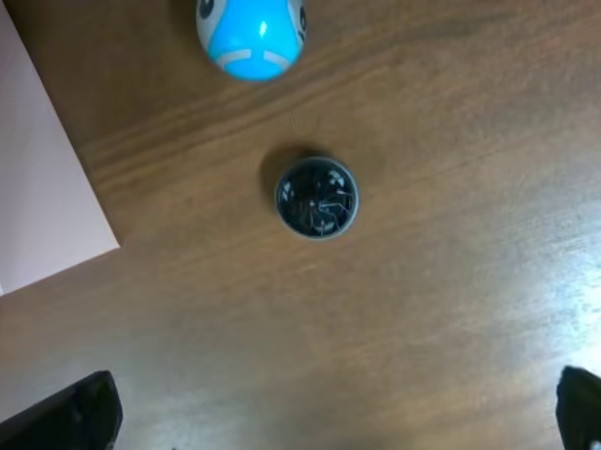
From the current fingertip position, the blue rounded toy is reached by moving 4 centimetres left, 8 centimetres up and 17 centimetres forward.
